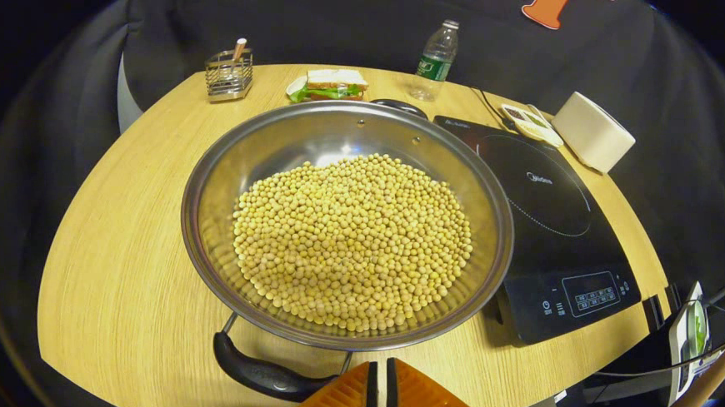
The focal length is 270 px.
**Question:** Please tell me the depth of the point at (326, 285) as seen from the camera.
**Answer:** 18 centimeters

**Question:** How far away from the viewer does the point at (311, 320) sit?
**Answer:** 16 centimeters

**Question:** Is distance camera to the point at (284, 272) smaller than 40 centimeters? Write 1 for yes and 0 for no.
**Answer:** 1

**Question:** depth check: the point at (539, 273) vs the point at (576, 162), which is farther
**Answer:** the point at (576, 162)

